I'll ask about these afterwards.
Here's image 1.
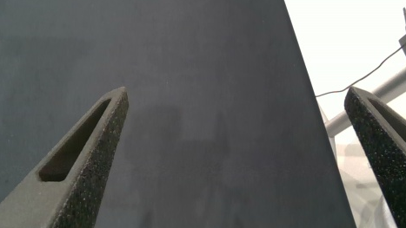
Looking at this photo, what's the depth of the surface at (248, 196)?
About 35.5 cm.
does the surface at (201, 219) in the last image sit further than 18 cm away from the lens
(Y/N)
Y.
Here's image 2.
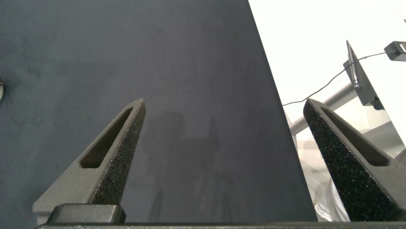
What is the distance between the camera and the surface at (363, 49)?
About 60.7 cm.
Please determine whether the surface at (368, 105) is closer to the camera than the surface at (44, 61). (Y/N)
N.
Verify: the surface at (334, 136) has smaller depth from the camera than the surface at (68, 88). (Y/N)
Y.
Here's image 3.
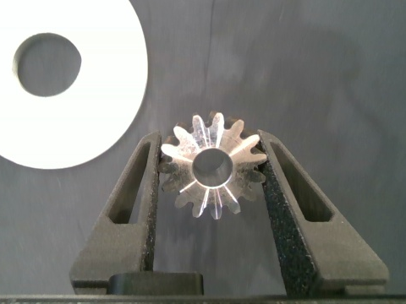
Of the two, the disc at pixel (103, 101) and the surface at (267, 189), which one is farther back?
The disc at pixel (103, 101).
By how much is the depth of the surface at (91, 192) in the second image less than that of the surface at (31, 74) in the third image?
11.5 cm.
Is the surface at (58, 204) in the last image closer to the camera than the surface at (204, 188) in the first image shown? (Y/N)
Y.
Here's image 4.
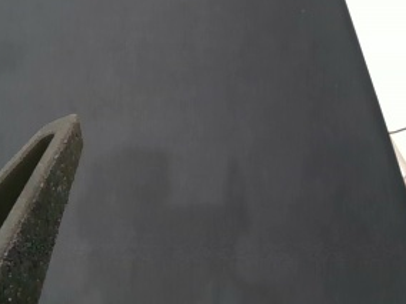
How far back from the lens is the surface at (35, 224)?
About 9.4 cm.
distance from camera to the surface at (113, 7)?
About 45.7 cm.
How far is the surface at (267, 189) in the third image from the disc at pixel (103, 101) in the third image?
About 13.2 cm.
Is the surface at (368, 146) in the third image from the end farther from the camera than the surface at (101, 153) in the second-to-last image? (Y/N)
N.
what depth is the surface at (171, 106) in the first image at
About 39.2 cm.
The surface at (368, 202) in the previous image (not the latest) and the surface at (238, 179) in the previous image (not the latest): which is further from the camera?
The surface at (368, 202) in the previous image (not the latest).
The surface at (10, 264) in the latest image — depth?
About 8.2 cm.
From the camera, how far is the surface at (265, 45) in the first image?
About 46.4 cm.
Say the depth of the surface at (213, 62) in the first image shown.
About 43.4 cm.
